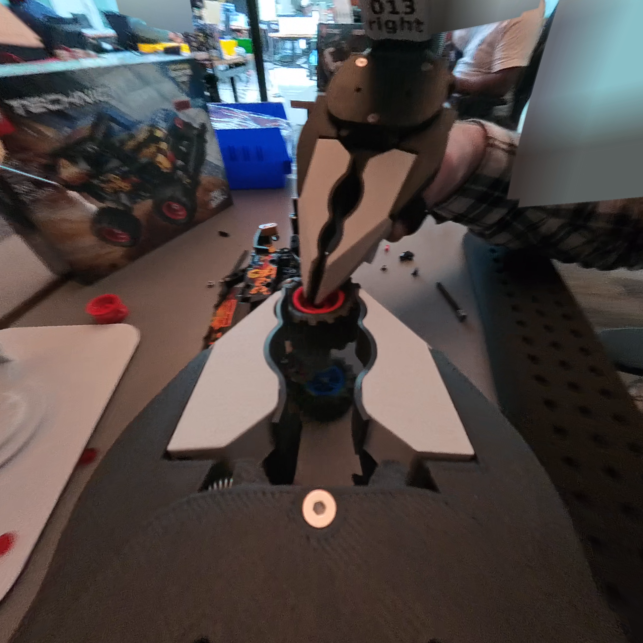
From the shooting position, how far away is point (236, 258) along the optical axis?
0.38 m

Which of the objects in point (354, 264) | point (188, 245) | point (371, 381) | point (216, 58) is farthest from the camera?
point (216, 58)

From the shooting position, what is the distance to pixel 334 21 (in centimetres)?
148.9

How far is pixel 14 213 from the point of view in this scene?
0.27 m

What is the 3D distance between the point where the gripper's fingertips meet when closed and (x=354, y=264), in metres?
0.03

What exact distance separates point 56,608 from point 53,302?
39.5 cm

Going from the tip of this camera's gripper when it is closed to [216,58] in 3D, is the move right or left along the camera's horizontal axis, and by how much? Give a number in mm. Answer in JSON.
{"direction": "left", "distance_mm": 941}

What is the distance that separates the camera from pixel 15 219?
0.28m

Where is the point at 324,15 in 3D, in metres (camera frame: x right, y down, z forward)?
(0.038, -4.680, 4.122)

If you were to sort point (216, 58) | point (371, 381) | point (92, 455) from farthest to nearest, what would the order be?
point (216, 58) > point (92, 455) > point (371, 381)

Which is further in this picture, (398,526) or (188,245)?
(188,245)

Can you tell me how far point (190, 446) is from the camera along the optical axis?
63 mm

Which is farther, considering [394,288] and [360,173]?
[394,288]

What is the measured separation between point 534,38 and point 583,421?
194.1 centimetres

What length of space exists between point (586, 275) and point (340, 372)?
1.94 meters

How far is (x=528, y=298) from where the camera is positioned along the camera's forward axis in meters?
0.29

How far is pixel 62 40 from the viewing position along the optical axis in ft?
8.23

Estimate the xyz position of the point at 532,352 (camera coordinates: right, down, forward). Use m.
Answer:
(0.189, 0.028, 0.241)

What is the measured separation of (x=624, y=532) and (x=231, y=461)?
23.5 cm

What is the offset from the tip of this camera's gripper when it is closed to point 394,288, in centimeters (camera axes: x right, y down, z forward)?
(8.9, -2.6, 18.1)

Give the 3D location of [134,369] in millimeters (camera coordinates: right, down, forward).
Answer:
(-178, 45, 256)

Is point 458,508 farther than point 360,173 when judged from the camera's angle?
No

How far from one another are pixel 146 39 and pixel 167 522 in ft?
12.25

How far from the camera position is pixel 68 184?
283mm

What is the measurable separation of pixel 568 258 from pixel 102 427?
488 mm

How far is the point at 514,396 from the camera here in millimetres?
221

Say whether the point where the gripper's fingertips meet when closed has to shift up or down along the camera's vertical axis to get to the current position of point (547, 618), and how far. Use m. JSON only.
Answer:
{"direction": "down", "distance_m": 0.057}
